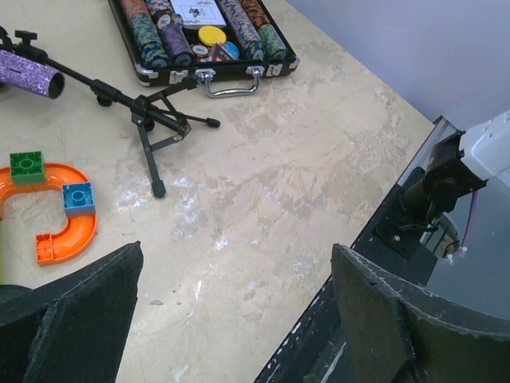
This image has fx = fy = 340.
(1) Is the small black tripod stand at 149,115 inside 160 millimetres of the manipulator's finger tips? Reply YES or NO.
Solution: NO
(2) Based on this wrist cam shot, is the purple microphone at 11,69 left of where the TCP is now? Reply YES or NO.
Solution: YES
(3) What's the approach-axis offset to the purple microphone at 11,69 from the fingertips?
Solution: Roughly 30.1 centimetres
